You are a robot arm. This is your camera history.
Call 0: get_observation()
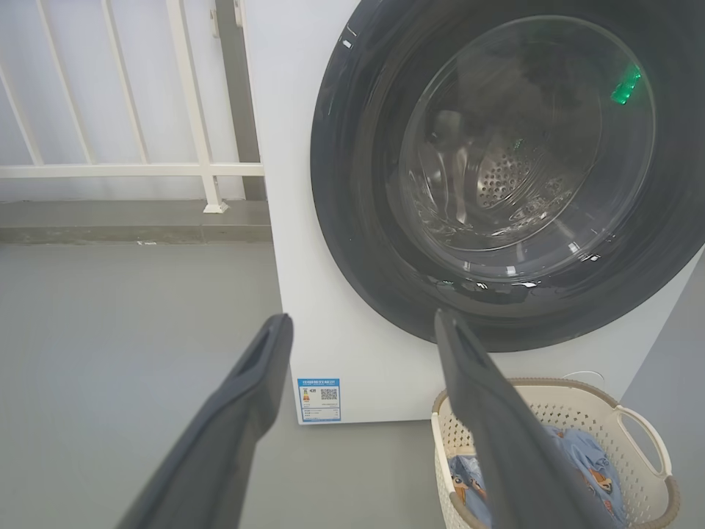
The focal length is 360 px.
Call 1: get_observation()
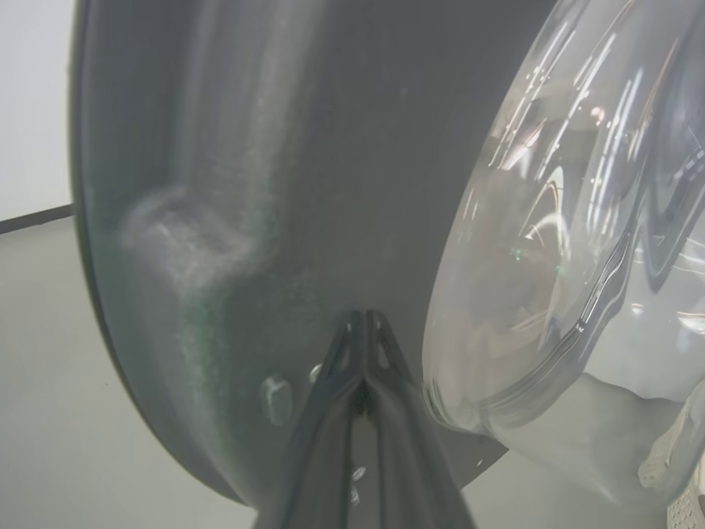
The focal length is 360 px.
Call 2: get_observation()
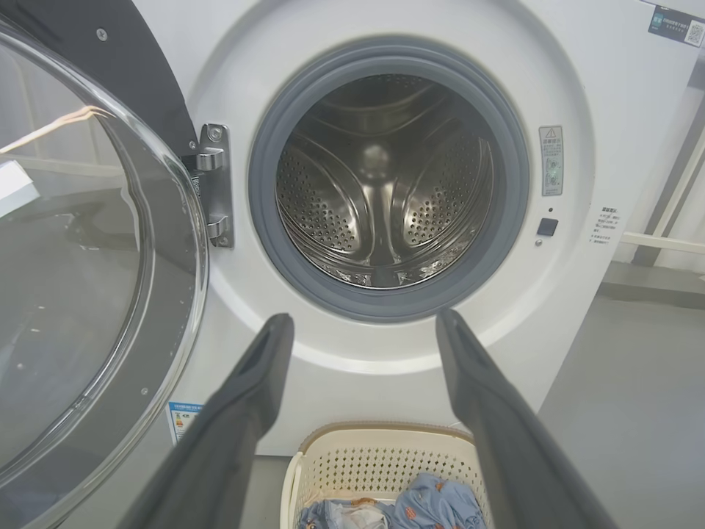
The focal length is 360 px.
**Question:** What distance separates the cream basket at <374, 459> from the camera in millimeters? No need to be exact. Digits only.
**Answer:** 547

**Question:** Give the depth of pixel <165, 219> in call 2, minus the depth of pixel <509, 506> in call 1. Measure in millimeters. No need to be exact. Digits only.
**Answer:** -190

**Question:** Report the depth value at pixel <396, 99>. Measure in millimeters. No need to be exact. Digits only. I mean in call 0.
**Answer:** 349

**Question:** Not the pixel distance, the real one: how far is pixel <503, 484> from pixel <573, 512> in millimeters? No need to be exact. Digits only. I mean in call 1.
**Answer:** 91

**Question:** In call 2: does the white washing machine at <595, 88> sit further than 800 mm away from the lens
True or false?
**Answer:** False.

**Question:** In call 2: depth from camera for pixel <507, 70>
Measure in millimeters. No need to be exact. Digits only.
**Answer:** 349

